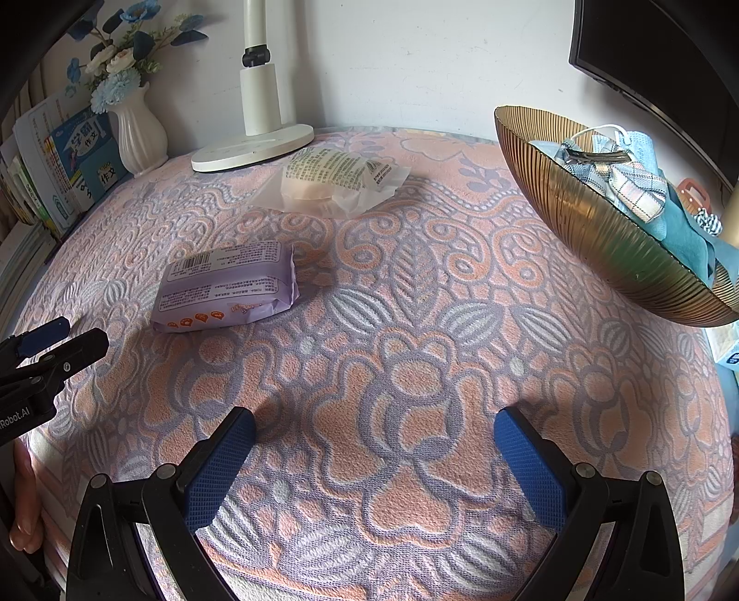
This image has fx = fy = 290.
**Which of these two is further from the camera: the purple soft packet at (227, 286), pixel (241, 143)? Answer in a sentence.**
Pixel (241, 143) is the more distant one.

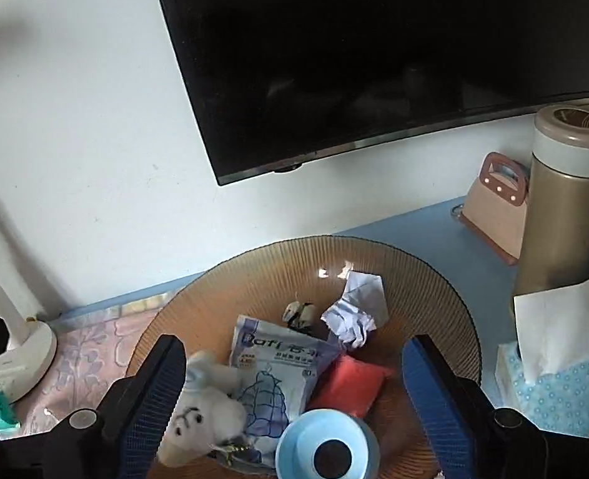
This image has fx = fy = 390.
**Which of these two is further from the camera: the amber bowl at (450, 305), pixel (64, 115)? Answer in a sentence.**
Pixel (64, 115) is the more distant one.

